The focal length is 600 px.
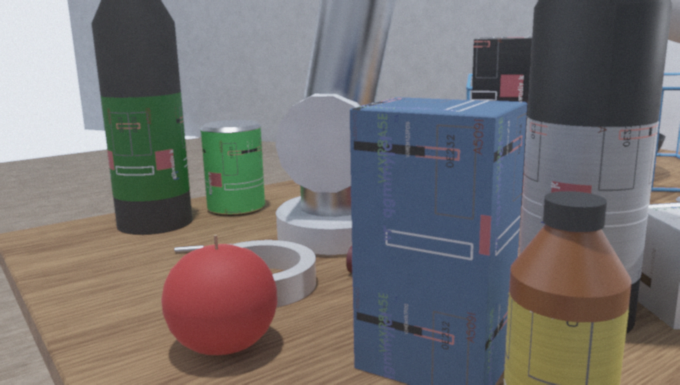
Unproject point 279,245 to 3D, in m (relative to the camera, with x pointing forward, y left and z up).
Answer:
(0.575, 0.058, -0.050)

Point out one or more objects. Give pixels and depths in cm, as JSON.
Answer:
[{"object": "bottle", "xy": [568, 299], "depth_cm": 29.4}, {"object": "box", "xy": [435, 236], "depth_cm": 35.2}, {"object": "can", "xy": [233, 167], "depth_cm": 72.8}]

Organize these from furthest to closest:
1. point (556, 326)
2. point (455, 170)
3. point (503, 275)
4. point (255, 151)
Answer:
point (255, 151) → point (503, 275) → point (455, 170) → point (556, 326)

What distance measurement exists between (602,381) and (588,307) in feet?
0.14

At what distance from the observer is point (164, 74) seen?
65.7 cm

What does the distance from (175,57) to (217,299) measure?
0.37 meters

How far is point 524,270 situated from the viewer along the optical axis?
31.3cm

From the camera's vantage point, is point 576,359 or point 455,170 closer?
point 576,359

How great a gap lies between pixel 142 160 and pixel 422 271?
0.41 meters

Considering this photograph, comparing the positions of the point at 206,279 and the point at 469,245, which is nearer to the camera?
the point at 469,245

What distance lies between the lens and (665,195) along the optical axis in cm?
79.6

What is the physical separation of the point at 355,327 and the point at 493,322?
0.09m

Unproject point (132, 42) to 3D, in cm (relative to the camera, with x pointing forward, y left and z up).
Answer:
(63.1, 21.6, 15.7)

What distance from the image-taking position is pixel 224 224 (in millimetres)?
718

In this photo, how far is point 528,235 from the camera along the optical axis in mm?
453

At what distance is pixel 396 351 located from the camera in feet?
1.27

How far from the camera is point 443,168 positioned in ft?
1.11

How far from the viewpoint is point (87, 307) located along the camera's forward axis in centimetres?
50.8
